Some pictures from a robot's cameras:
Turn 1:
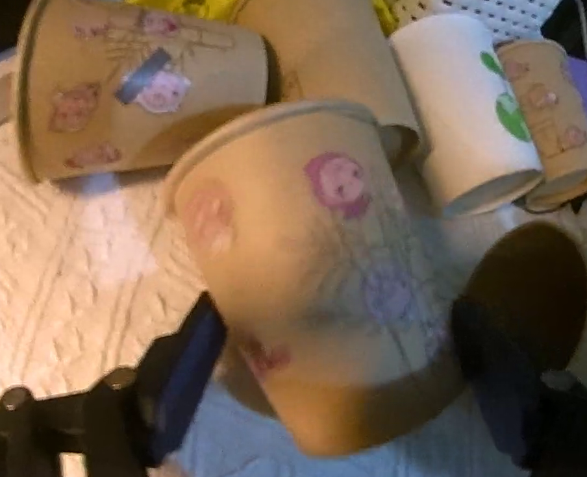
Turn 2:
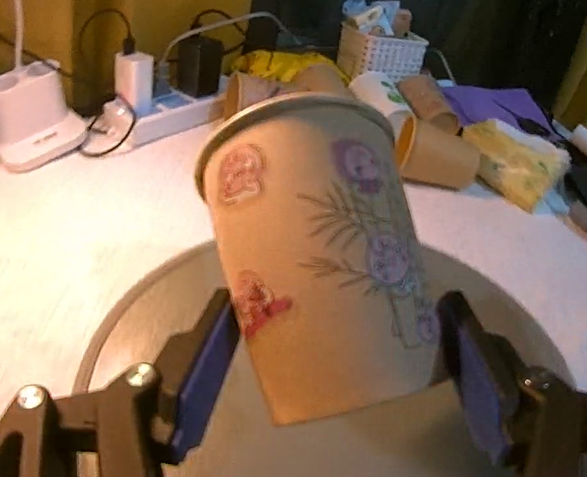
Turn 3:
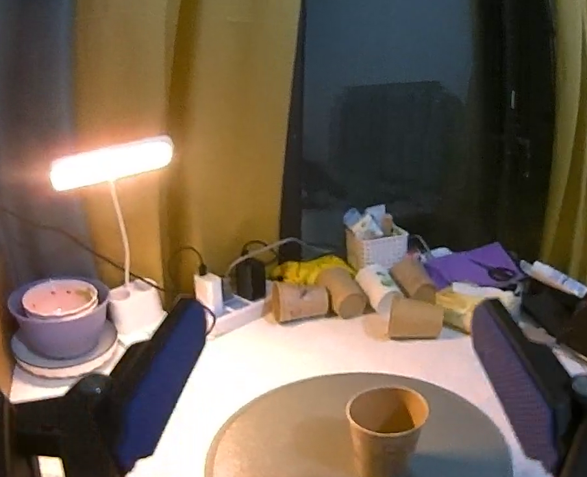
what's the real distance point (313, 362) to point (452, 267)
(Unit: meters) About 0.378 meters.
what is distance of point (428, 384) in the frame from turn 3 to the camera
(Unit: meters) About 0.487 meters.
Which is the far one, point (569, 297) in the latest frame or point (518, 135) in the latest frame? Point (518, 135) in the latest frame.
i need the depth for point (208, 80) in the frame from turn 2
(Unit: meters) About 0.432 meters.
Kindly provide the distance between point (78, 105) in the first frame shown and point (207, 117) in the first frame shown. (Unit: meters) About 0.044 meters.
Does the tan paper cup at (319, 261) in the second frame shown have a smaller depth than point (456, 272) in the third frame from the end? Yes.
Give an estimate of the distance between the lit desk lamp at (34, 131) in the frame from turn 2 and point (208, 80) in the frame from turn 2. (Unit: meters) About 0.210 meters.
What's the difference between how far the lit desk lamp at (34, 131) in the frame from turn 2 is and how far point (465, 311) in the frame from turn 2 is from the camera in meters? About 0.247 meters.
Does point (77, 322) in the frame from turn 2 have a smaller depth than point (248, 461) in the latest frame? Yes.
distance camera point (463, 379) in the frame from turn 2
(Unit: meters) About 0.092 meters.
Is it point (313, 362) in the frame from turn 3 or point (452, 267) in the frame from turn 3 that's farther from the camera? Point (452, 267) in the frame from turn 3.
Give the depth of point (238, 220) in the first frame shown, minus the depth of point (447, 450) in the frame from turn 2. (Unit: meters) -0.096 meters.
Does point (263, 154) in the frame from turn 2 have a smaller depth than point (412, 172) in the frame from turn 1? Yes.
